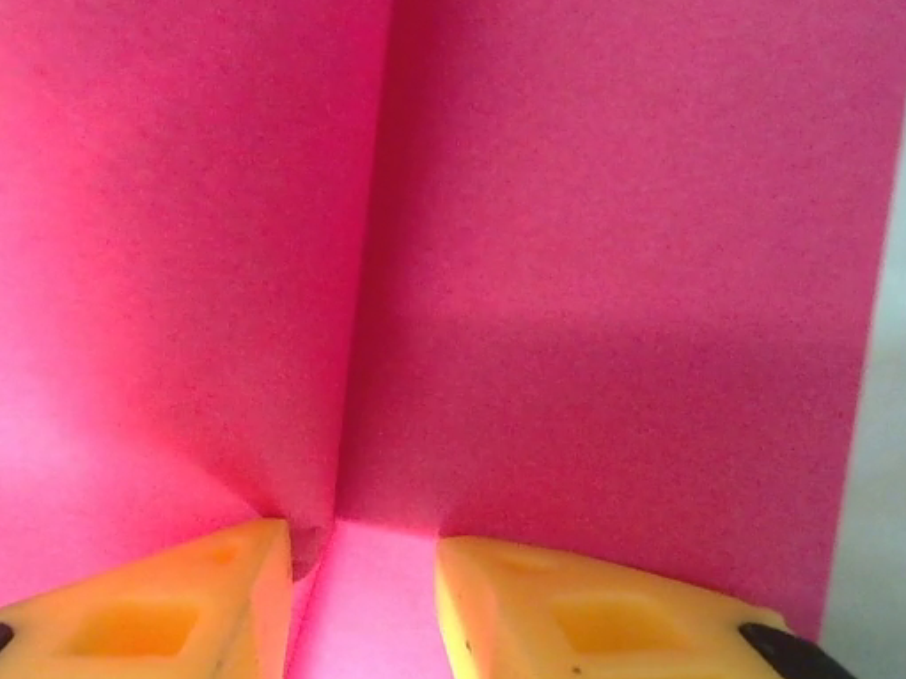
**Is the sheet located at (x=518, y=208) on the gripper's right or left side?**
Right

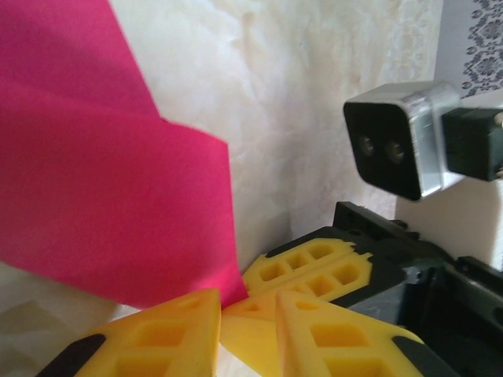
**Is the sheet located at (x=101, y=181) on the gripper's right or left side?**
Left

